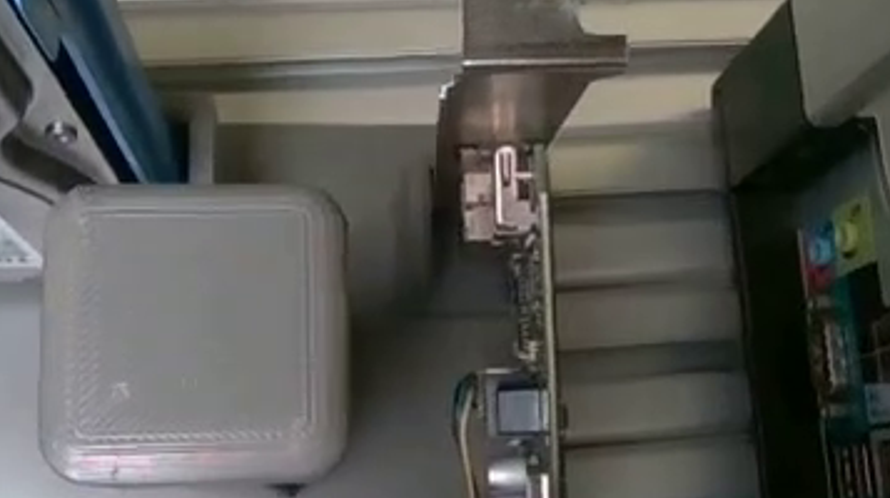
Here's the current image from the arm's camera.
width (the square grey block at (195, 302)): 28 mm
